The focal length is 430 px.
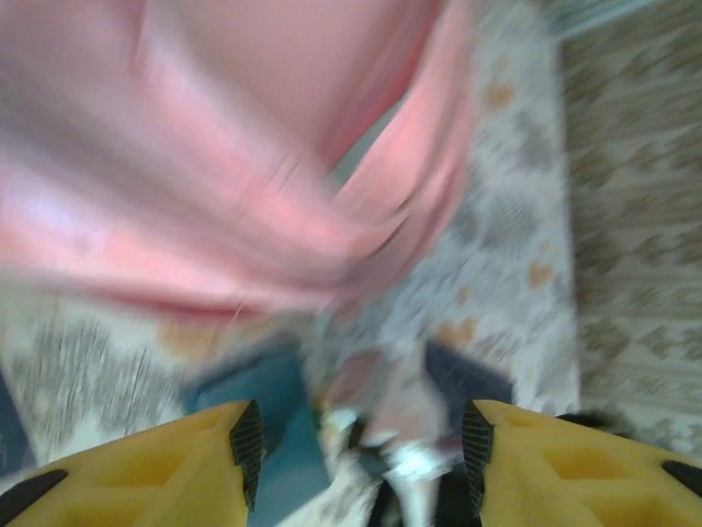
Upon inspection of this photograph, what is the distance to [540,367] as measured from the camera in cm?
57.7

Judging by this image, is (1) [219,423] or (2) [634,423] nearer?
(1) [219,423]

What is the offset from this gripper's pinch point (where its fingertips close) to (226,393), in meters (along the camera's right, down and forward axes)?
(-0.078, 0.043, 0.161)

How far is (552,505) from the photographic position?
0.181 ft

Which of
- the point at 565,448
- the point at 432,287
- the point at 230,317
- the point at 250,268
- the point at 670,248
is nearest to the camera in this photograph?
the point at 565,448

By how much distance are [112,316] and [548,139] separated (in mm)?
619

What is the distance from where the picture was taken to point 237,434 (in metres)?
0.078

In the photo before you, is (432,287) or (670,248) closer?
(432,287)

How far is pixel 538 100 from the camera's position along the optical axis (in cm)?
61.2

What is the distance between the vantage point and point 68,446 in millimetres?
210

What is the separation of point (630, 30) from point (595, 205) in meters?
0.273

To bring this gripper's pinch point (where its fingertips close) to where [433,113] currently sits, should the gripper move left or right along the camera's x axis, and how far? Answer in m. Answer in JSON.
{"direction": "right", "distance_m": 0.043}

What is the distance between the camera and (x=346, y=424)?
18.4 cm

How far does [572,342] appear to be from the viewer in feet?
2.155

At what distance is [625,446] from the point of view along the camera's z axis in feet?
0.225

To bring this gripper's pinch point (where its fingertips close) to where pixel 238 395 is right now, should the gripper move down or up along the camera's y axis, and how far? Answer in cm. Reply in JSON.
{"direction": "down", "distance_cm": 4.5}

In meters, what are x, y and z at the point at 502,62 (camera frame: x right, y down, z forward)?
(0.190, -0.259, 0.543)

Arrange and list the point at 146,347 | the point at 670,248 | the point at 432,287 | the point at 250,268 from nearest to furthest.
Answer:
1. the point at 250,268
2. the point at 146,347
3. the point at 432,287
4. the point at 670,248

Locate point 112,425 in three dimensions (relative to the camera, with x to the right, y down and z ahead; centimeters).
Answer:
(-12.8, 8.5, 22.4)

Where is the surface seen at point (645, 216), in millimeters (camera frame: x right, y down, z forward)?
(451, -73, 656)

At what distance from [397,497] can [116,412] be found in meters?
0.153

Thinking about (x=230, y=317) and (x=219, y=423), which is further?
(x=230, y=317)

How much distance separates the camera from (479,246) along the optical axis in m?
0.483

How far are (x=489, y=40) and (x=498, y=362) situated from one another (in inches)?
15.46

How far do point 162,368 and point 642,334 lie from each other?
27.84 inches

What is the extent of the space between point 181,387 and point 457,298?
11.50 inches

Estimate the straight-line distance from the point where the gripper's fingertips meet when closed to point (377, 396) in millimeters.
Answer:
92
